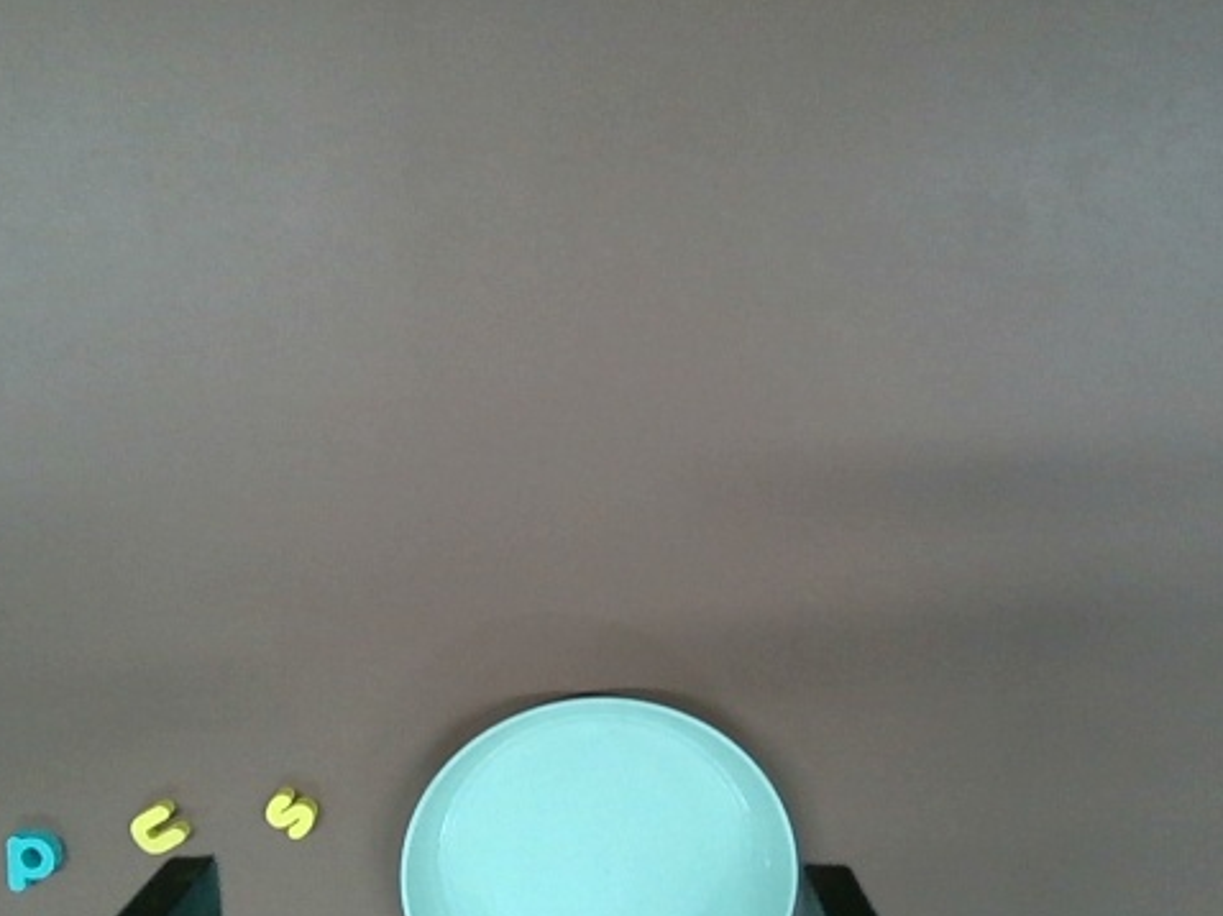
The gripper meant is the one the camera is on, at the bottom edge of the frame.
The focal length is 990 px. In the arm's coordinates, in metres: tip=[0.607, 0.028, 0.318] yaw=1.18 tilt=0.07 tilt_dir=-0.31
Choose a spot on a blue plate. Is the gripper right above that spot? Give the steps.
Blue plate: at (597, 855)
Going straight down, the gripper lands at: (551, 528)
Offset right in the image ≈ 0.020 m
Offset up in the image ≈ -0.172 m
Image right, in the arm's axes = (cos(yaw), sin(yaw)) = (cos(1.18), sin(1.18)) = (0.381, 0.925)
Image up, in the arm's axes = (-sin(yaw), cos(yaw)) = (-0.925, 0.381)
Move = offset right × image right + offset up × image up = 0.020 × (0.381, 0.925) + (-0.172) × (-0.925, 0.381) = (0.167, -0.047) m
New position = tip + move = (0.607, 0.028) + (0.167, -0.047) = (0.774, -0.019) m
Distance to move = √(0.167² + (-0.047)²) = 0.173 m
Lined up (within 0.02 m)? 0.173 ≥ 0.02, so no
